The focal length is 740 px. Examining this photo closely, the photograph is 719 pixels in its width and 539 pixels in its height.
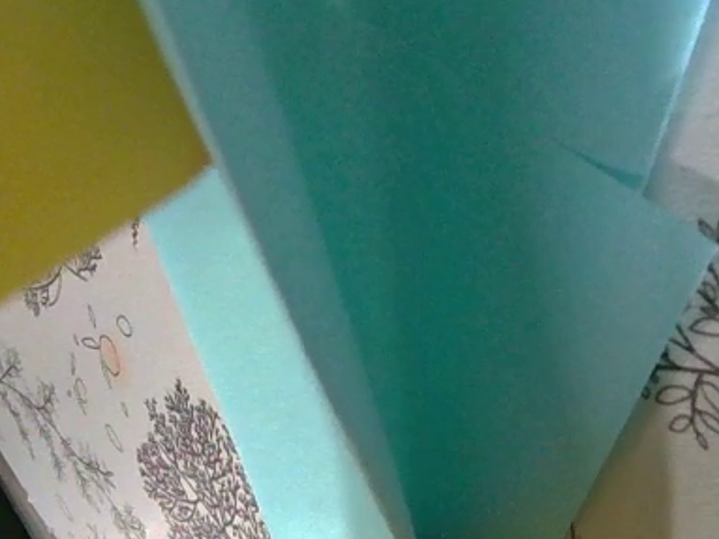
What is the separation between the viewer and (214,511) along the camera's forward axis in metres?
0.135

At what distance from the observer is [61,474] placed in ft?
0.683

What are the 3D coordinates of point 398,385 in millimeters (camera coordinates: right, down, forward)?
(4, 13, 81)

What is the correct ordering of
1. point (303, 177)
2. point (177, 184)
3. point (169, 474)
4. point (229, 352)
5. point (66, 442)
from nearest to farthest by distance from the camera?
point (177, 184) < point (303, 177) < point (229, 352) < point (169, 474) < point (66, 442)

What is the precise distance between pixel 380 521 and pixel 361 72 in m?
0.058

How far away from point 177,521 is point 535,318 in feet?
0.362

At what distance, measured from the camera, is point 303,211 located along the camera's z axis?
7.9 centimetres

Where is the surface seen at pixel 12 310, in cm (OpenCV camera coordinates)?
(-9.4, 1.1, 20.4)

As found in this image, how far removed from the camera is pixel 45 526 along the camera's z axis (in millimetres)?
238

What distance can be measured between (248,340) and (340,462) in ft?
0.073

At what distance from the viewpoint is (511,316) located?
0.223 feet

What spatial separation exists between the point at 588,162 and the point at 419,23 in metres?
0.020

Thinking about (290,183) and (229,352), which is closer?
(290,183)

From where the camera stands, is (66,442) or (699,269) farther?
(66,442)

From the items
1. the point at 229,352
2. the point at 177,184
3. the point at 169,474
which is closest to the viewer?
the point at 177,184

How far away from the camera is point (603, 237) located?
0.197ft

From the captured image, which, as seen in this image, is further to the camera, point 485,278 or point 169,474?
point 169,474

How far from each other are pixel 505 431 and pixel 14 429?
21.0 cm

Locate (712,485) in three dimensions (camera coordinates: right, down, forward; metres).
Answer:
(0.030, 0.018, 0.059)

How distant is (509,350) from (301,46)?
0.036 metres

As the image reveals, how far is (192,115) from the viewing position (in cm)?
5.1

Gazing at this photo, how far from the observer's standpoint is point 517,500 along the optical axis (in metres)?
0.074

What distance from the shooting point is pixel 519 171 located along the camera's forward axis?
0.064m
